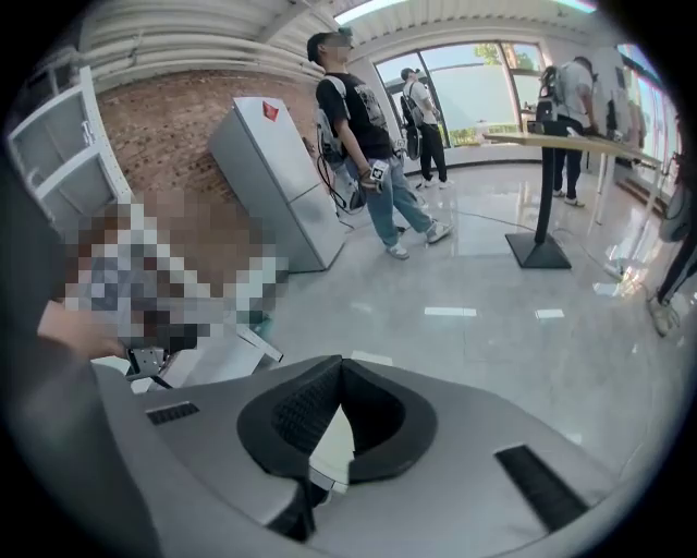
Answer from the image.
1. Looking at this photo, what's the depth of the spot at (354,233)? Answer in a sentence.
That's 188 cm.
2. what is distance of the spot at (444,363) to the camera
Tell me briefly.
Estimated at 59 cm.
3. Give me the direct distance from the spot at (266,217) to the spot at (444,363). Tell me briefly.
Approximately 155 cm.
4. Estimate the depth separation of the spot at (481,179) relative to the spot at (329,292). Answer in a sentence.
That's about 54 cm.
